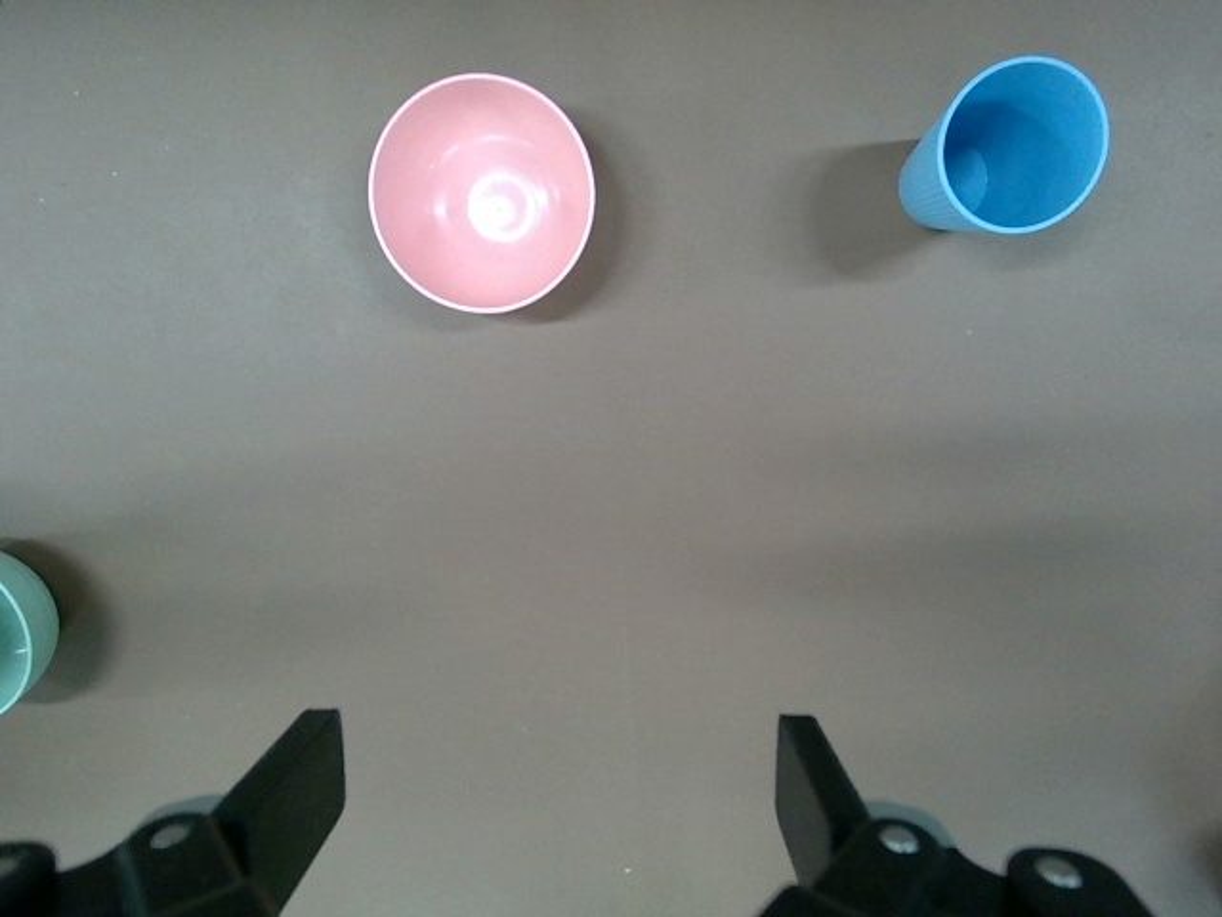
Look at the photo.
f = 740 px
the pink bowl at [482, 176] breadth - 135 millimeters
sensor-to-pink bowl at [482, 176] distance - 472 millimeters
estimated depth of the blue cup at [1012, 161] - 432 millimeters
